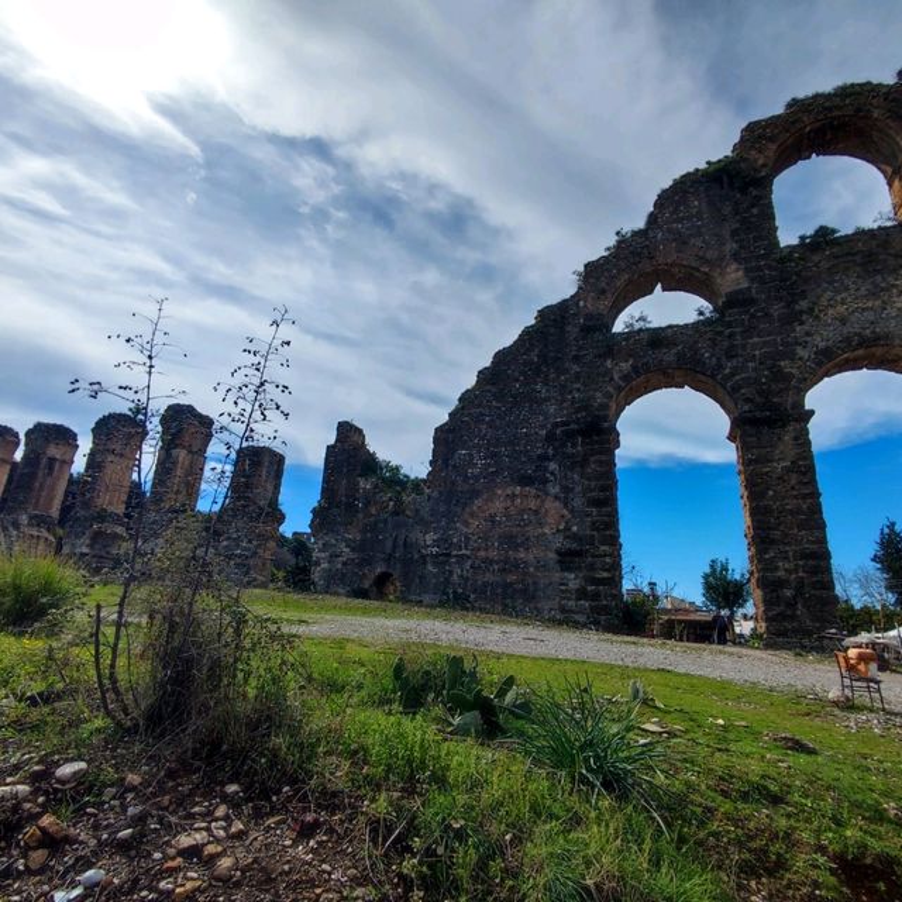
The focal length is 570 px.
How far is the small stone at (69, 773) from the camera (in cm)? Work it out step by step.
Opposite edges: (56, 782), (85, 762)
Actual size ≈ 16.0 cm
Apparent size = √((85 - 56)² + (782 - 762)²) = 35 px
Depth = focal length × actual size / apparent size = 570 × 16.0 / 35 = 260.6 cm
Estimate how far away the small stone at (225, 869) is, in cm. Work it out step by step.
Opposite edges: (212, 869), (237, 869)
Actual size ≈ 9.4 cm
Apparent size = 237 - 212 = 25 px
Depth = focal length × actual size / apparent size = 570 × 9.4 / 25 = 214.3 cm
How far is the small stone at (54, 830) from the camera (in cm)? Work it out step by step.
Opposite edges: (40, 818), (66, 840)
Actual size ≈ 13.5 cm
Apparent size = √((66 - 40)² + (840 - 818)²) = 34 px
Depth = focal length × actual size / apparent size = 570 × 13.5 / 34 = 226.3 cm
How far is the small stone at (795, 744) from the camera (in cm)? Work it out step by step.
Opposite edges: (767, 736), (818, 751)
Actual size ≈ 34.3 cm
Apparent size = √((818 - 767)² + (751 - 736)²) = 53 px
Depth = focal length × actual size / apparent size = 570 × 34.3 / 53 = 368.9 cm
